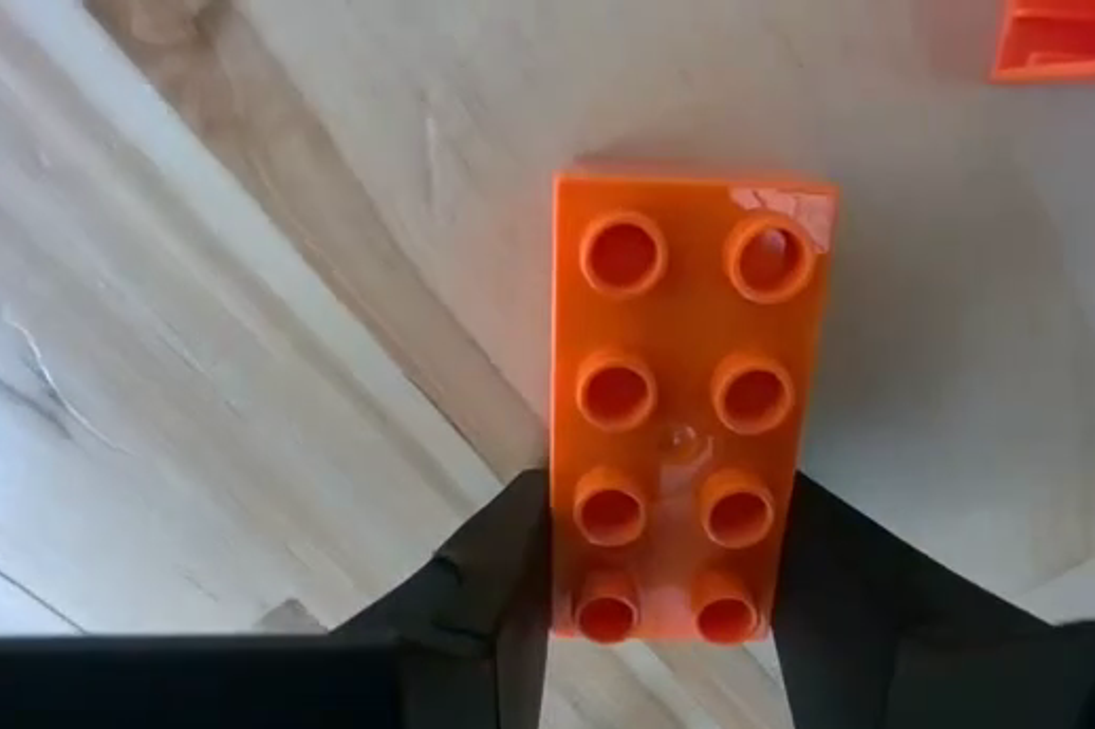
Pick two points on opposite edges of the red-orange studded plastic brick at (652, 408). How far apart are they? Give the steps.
True span ≈ 2.9 cm
Endpoints: (553, 404), (802, 416)
Span in pixels = √((802 - 553)² + (416 - 404)²) = 249 px
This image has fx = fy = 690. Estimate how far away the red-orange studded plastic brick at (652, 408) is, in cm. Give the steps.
Distance = focal length · true span / span in pixels = 690 · 2.9 / 249 = 8.0 cm
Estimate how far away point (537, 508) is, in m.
0.089
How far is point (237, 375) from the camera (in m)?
0.102
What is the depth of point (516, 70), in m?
0.086
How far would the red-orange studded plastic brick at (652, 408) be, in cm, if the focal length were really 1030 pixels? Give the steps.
Distance = focal length · true span / span in pixels = 1030 · 2.9 / 249 = 12.0 cm
